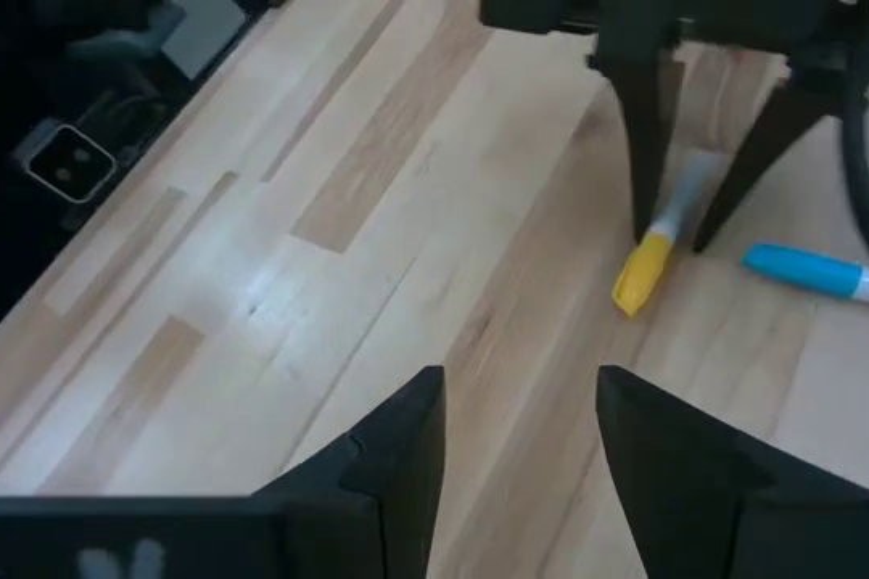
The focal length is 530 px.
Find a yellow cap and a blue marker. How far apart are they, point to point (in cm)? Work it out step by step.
Yellow cap: at (642, 271), depth ~ 21.8 cm
Blue marker: at (800, 267), depth ~ 19.7 cm
Gap across the image ~ 5.3 cm
Depth gap = 21.8 - 19.7 = 2.1 cm
Total distance = sqrt(gap across the image**2 + depth gap**2) = sqrt(5.3**2 + 2.1**2) = 5.7 cm
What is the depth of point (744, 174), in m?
0.204
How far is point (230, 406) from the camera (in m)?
0.263
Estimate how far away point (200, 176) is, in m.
0.362
